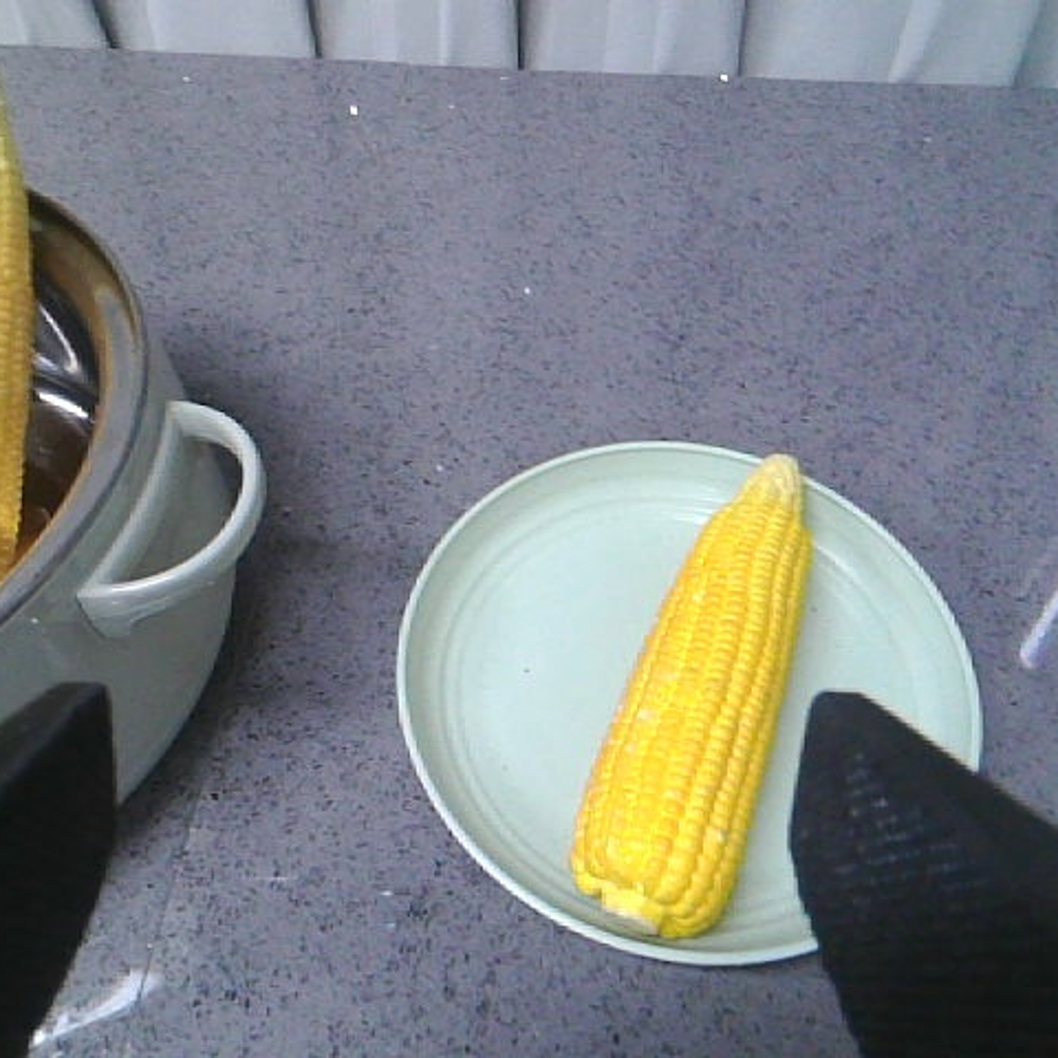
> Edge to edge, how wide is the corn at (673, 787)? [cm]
4.6
